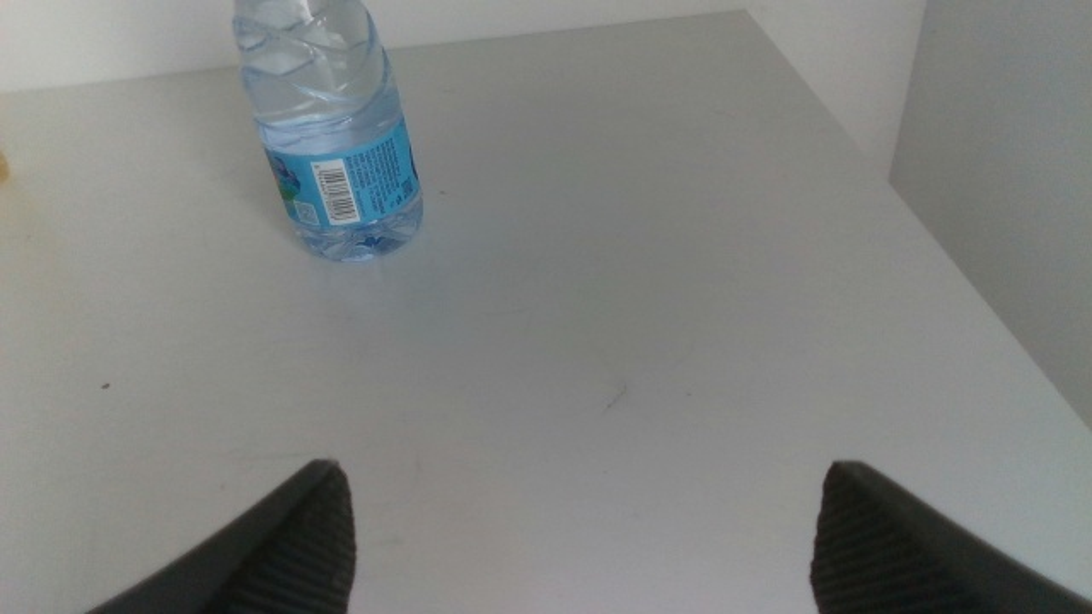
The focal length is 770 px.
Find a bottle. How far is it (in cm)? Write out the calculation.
Location: (316, 75)
Opposite edges: (263, 142), (398, 99)
Apparent size = sqrt((398 - 263)^2 + (142 - 99)^2) = 142 px
Real size: about 6.4 cm
Distance = focal length * real size / apparent size = 770 * 6.4 / 142 = 34.7 cm
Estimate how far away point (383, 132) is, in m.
0.352
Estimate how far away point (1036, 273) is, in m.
0.542
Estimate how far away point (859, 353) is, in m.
0.306
